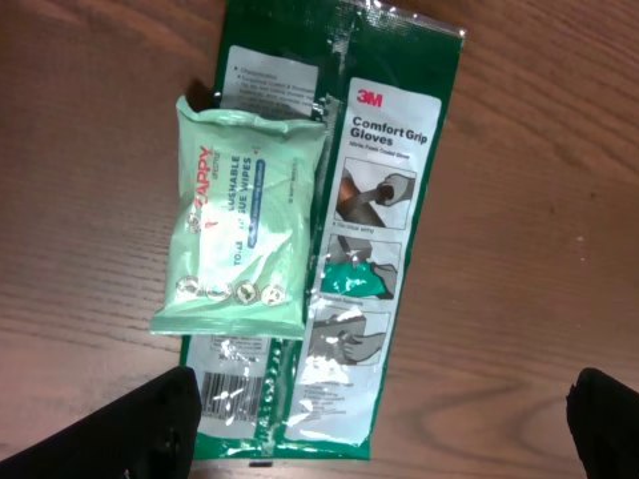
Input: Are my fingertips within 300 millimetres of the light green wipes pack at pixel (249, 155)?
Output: yes
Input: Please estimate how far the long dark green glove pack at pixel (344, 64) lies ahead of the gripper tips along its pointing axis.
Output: approximately 199 millimetres
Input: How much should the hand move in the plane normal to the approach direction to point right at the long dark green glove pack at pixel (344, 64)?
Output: 22 millimetres left, then 54 millimetres up
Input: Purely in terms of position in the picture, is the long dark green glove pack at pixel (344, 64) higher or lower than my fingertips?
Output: higher
